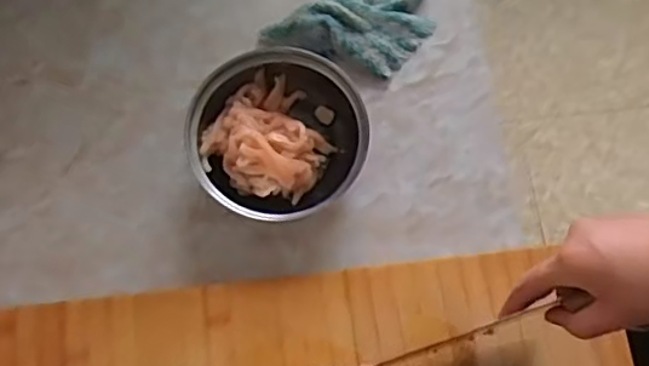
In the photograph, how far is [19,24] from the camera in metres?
0.632

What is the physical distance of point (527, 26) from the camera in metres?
1.471

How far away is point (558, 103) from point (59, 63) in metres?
1.057

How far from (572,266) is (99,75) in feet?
1.424

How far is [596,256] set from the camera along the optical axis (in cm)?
41.8

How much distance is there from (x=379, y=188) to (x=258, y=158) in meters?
0.108

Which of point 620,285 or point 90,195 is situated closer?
point 620,285

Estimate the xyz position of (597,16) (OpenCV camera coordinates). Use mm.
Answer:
(589, -359, 1500)

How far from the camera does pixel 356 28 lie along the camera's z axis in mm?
616

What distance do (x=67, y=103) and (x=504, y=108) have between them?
983 mm

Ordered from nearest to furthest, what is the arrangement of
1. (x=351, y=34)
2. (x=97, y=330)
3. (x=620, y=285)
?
(x=620, y=285), (x=97, y=330), (x=351, y=34)

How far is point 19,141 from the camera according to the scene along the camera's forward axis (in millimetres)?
602

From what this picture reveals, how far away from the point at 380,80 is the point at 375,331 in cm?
22.2

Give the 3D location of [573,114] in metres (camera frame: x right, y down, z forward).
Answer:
(0.501, -0.138, 1.399)

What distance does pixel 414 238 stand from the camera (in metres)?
0.581

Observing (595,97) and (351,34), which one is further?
(595,97)

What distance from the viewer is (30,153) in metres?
0.598

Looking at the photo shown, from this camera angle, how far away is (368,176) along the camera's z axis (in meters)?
0.594

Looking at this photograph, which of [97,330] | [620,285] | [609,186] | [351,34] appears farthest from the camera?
[609,186]

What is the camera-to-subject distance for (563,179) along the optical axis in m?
1.347

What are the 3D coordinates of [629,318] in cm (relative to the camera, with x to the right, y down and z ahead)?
(18.6, 8.2, 42.4)

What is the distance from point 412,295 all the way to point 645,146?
1020 mm
